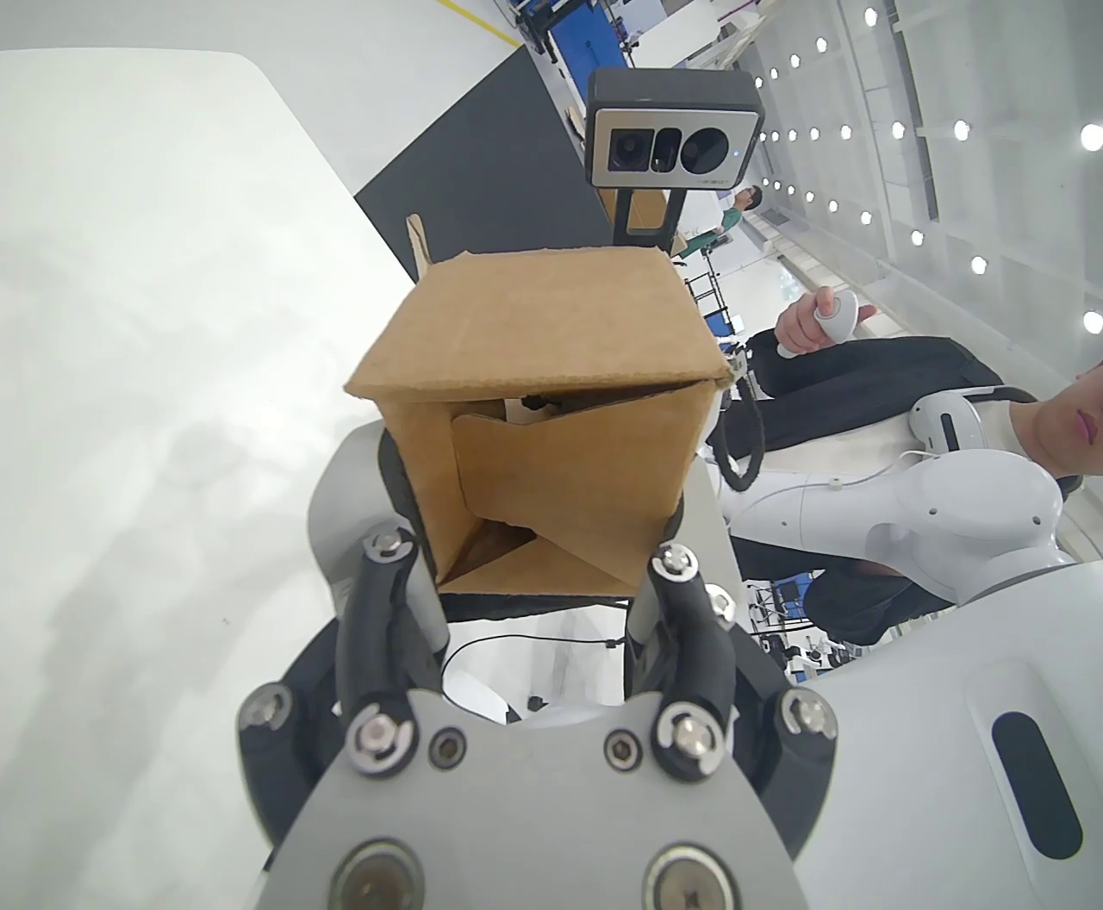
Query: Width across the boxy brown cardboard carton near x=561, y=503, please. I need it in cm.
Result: Roughly 6.9 centimeters.
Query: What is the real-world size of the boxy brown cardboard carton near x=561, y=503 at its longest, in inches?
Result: Around 4.1 inches, longest side.
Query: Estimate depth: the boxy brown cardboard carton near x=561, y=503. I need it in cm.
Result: Roughly 11.0 centimeters.
